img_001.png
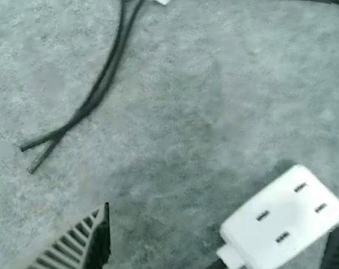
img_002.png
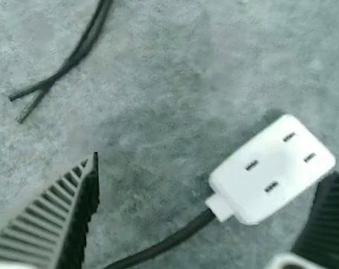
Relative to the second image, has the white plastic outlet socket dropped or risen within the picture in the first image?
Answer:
Dropped.
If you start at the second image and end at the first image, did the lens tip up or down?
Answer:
Up.
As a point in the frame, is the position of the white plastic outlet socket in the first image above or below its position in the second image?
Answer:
Below.
